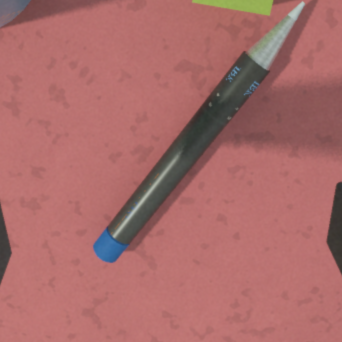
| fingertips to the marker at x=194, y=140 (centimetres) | 5.3 |
